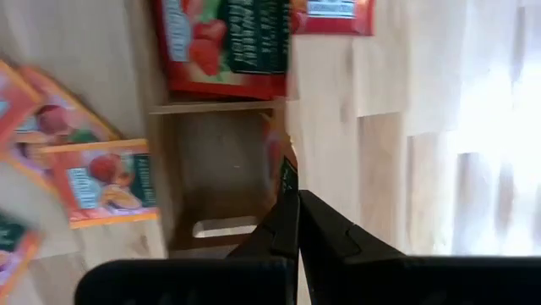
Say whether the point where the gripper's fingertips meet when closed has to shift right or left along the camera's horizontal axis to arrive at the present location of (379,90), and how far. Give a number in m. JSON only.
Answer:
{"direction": "right", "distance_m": 0.069}

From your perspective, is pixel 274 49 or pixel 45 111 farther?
pixel 45 111

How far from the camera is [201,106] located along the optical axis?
5.96 inches

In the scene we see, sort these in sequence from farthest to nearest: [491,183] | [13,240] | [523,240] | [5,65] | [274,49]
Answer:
[523,240], [491,183], [13,240], [5,65], [274,49]

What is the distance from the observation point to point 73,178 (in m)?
0.186

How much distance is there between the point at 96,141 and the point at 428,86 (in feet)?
0.818

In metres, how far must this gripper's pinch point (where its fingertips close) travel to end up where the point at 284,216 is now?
0.031

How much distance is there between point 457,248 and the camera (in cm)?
26.1

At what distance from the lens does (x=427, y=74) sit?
21.5 cm

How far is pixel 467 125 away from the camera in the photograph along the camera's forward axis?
231 mm

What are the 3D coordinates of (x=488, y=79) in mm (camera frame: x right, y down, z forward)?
(174, -61, 223)

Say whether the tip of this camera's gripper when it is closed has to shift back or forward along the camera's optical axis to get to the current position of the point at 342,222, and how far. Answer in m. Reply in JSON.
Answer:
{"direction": "back", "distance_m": 0.034}

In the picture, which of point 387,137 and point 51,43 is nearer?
point 51,43

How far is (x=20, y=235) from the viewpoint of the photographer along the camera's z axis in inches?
7.74

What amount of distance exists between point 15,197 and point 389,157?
28.1 cm

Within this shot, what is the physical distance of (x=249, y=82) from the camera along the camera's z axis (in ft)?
0.476

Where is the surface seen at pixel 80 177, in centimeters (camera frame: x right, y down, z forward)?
(-13.4, 1.6, 18.6)

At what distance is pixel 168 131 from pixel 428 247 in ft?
0.817

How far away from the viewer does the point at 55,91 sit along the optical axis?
176mm

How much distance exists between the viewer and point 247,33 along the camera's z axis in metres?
0.134

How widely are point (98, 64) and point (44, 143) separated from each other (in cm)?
6.4

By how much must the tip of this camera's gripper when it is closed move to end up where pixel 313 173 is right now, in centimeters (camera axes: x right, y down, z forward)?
(1.9, -0.3, 11.2)

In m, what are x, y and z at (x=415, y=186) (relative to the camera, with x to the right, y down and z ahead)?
(0.121, 0.029, 0.238)

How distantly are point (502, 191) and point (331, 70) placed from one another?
201 millimetres

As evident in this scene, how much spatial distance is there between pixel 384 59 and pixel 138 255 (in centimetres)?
24.4

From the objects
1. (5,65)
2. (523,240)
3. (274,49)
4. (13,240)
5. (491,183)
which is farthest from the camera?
(523,240)

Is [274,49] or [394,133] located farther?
[394,133]
